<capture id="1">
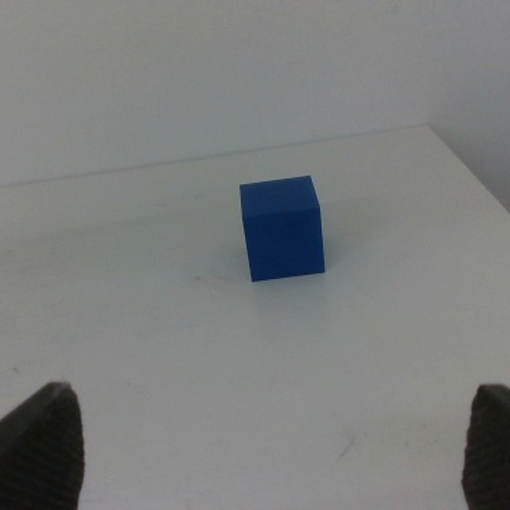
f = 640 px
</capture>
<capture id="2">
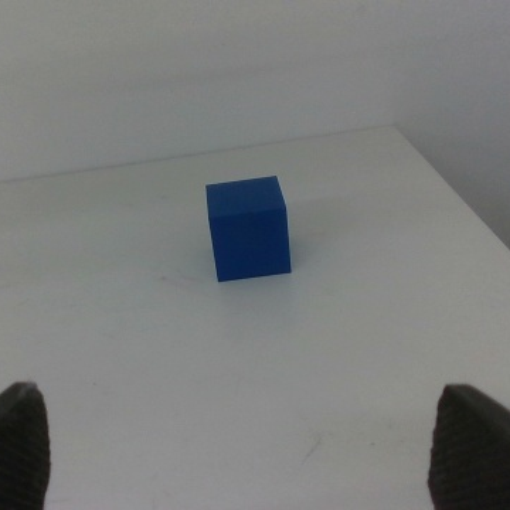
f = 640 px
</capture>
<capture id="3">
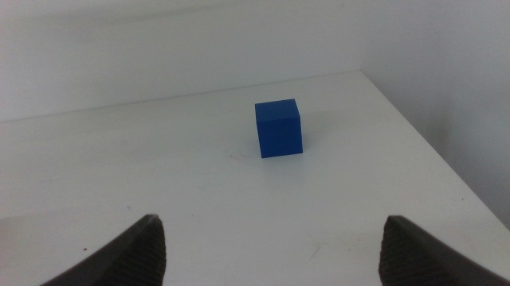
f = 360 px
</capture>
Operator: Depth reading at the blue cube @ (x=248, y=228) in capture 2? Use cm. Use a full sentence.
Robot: The range from the camera to the blue cube @ (x=248, y=228) in capture 2 is 41 cm.
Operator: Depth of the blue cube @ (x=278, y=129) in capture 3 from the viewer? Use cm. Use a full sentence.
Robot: Measured from the camera, the blue cube @ (x=278, y=129) in capture 3 is 41 cm away.
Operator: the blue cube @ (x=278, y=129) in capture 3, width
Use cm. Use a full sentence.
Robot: For the blue cube @ (x=278, y=129) in capture 3, the width is 5 cm.
